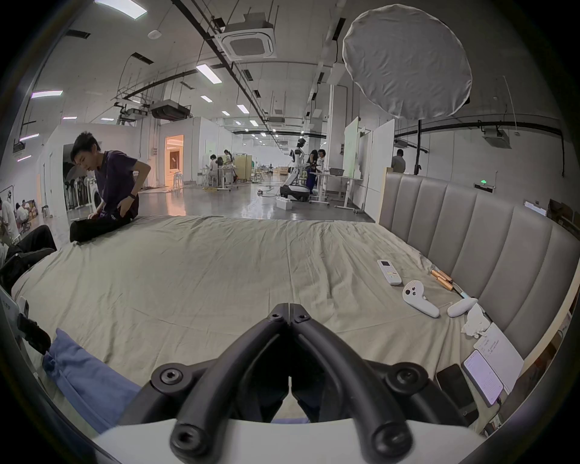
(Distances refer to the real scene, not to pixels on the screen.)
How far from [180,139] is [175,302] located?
7.936 meters

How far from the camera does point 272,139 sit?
6562 millimetres

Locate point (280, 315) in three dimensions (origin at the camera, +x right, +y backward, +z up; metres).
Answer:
(-0.006, -0.090, -0.047)

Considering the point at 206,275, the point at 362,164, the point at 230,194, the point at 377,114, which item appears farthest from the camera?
the point at 377,114

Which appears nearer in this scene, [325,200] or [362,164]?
[362,164]

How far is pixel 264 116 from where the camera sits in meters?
6.566

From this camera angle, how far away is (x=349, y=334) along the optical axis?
0.302m

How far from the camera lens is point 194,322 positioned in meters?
0.295

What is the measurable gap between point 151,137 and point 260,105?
501.0cm

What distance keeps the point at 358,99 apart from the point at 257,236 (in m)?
6.713

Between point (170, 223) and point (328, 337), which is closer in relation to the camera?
point (328, 337)

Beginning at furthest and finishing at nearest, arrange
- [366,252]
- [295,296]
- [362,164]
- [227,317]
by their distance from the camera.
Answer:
1. [362,164]
2. [366,252]
3. [295,296]
4. [227,317]

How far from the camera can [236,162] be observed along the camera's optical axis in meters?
6.485

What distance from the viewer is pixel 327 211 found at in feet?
11.234

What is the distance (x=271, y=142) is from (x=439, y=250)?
289.16 inches

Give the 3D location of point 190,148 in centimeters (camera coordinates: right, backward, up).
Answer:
(-407.9, -571.2, 343.2)

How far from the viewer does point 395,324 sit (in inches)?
12.35

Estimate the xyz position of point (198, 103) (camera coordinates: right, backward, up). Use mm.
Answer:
(-3942, -5287, 5530)

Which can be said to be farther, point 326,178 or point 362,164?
point 326,178

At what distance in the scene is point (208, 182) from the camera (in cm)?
578.7

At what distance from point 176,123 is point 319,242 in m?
8.115

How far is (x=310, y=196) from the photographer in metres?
4.490

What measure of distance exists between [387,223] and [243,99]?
761.6 cm
